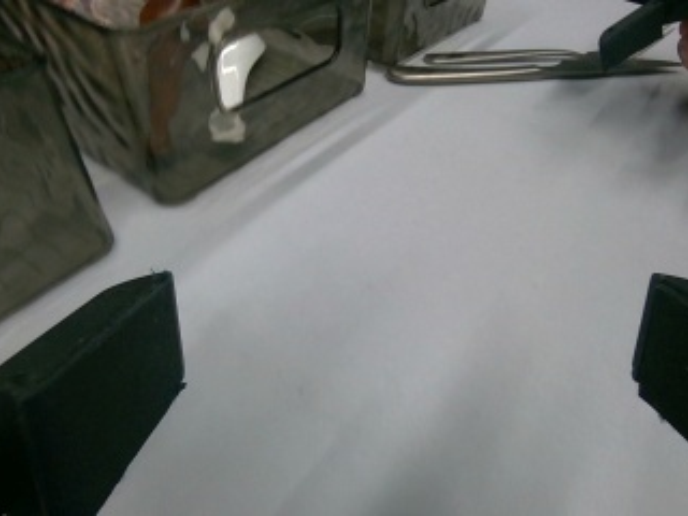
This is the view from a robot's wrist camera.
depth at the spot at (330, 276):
18.7 centimetres
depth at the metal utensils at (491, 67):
31.4 centimetres
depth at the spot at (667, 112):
29.9 centimetres
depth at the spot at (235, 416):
14.7 centimetres
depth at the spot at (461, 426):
14.9 centimetres
